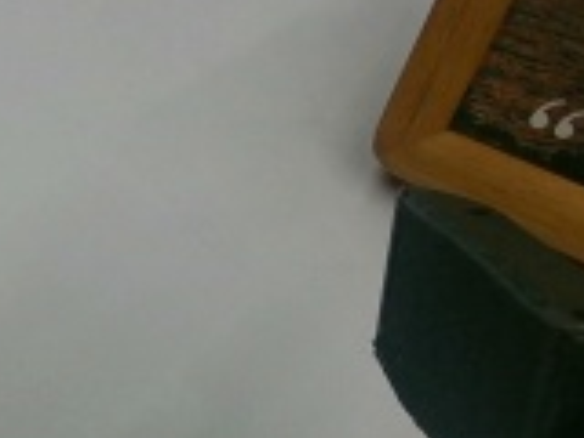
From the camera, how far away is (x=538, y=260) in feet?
0.309

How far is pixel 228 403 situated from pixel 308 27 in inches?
5.46

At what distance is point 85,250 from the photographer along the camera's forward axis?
0.180m

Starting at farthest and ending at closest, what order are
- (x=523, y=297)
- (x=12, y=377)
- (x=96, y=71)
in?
(x=96, y=71)
(x=12, y=377)
(x=523, y=297)

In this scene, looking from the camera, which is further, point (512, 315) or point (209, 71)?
point (209, 71)

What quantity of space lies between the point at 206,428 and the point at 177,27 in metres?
0.137

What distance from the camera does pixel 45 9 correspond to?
0.792 ft

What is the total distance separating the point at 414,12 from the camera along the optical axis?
27.5cm

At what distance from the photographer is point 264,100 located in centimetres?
23.0

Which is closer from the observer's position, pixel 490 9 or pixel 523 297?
pixel 523 297

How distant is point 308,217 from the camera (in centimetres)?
20.1

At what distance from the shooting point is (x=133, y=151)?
0.205 meters

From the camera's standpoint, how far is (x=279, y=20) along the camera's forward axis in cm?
25.8

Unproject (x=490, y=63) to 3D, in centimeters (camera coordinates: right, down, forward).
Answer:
(4.3, -3.4, 19.3)

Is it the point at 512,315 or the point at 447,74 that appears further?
the point at 447,74

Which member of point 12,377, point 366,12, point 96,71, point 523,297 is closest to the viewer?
point 523,297

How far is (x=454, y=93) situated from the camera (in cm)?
19.5

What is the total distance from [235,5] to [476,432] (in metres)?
0.194

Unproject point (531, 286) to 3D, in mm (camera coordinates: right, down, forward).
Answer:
(24, 7, 88)

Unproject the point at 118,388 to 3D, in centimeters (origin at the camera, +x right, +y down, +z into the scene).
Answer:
(-3.5, 3.4, 15.6)

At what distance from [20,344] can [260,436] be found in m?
0.053

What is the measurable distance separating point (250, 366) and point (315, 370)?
0.014 meters
